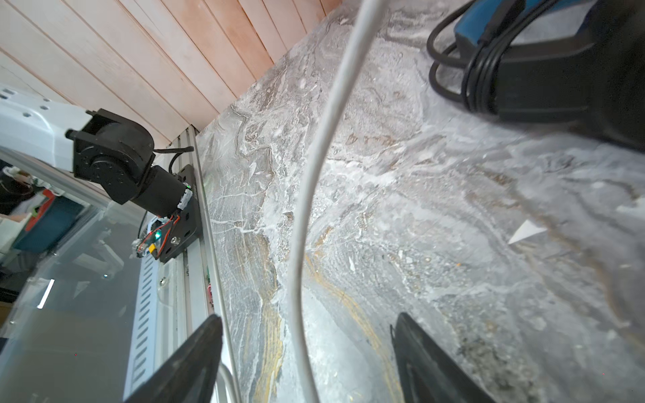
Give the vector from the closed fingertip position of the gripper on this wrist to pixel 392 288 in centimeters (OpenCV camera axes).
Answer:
(6.1, 1.0, 6.4)

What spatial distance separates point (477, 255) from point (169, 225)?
37.5cm

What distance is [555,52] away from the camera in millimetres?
119

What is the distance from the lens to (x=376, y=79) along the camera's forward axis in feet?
0.983

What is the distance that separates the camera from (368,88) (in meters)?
0.297

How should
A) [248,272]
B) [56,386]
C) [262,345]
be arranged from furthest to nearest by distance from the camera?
[56,386] → [248,272] → [262,345]

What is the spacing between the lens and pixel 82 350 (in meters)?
0.304

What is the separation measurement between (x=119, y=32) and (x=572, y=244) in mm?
735

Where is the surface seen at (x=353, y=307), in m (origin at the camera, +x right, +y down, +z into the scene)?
(0.034, 0.075, 0.163)

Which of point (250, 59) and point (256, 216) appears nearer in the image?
point (256, 216)

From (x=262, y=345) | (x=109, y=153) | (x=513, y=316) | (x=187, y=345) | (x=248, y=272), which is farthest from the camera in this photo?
(x=109, y=153)

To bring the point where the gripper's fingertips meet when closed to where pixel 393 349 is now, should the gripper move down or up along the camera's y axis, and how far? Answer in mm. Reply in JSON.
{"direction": "down", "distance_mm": 38}

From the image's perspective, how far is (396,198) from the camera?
193 mm

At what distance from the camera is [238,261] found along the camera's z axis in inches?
9.76

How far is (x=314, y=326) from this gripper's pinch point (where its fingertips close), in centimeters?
8.7

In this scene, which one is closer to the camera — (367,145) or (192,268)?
(367,145)

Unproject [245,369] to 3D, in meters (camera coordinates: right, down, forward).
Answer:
(-0.048, 0.129, 0.179)

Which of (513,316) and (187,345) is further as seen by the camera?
(513,316)

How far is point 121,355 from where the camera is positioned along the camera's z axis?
260 mm

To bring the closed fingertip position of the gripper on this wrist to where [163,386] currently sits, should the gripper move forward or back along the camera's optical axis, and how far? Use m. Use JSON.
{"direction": "back", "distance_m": 0.034}

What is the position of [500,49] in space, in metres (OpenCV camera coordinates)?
(0.119, -0.085, 0.138)

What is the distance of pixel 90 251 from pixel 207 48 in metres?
0.503

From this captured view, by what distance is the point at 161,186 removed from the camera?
0.333 m

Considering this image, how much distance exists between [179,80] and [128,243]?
0.382m

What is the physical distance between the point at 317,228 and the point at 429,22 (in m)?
0.308

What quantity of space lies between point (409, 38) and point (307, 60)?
204 millimetres

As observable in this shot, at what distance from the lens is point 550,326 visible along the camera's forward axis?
0.113m
